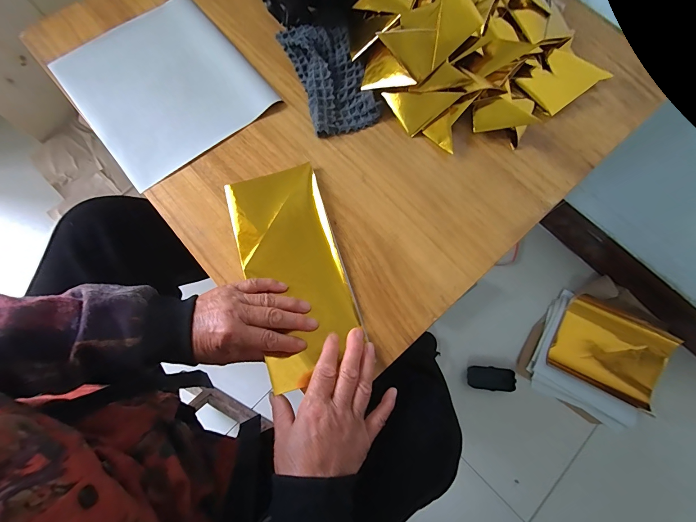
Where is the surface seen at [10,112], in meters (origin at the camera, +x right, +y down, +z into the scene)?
(-0.886, -0.391, 0.847)

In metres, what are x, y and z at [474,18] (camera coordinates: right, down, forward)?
(0.142, -0.272, 0.361)

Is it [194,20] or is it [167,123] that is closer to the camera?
[167,123]

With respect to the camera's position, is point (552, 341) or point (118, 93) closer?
point (118, 93)

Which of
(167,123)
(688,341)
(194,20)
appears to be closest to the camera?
(167,123)

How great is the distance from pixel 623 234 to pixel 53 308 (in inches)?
38.58

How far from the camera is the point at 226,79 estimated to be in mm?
438

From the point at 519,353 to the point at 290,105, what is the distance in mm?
752

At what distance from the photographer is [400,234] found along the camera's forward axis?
0.38m

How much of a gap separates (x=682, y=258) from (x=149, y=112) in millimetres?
1001

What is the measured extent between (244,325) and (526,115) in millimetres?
405

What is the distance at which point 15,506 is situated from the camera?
166mm

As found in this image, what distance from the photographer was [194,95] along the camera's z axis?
43.2 centimetres

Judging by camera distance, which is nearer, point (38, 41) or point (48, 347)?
point (48, 347)

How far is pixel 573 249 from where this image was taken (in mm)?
856

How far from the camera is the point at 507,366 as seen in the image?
0.78 m

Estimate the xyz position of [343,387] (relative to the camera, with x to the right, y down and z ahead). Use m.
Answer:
(-0.004, 0.121, 0.307)

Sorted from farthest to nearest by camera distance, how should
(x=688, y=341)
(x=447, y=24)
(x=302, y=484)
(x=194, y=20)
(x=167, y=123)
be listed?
(x=688, y=341) → (x=194, y=20) → (x=167, y=123) → (x=447, y=24) → (x=302, y=484)

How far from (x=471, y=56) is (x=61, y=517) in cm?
56.8

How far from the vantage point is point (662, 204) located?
642 millimetres

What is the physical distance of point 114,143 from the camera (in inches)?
15.84

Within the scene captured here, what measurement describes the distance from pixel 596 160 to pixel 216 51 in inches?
20.98

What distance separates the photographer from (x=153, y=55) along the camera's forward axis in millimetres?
451
